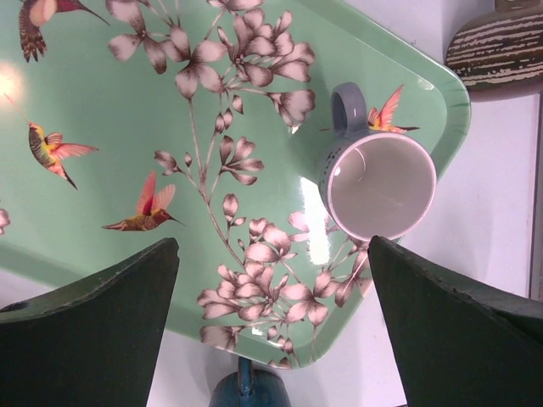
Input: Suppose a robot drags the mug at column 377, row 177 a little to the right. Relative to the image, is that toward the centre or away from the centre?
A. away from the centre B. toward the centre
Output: A
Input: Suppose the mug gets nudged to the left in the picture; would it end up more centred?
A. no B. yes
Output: B
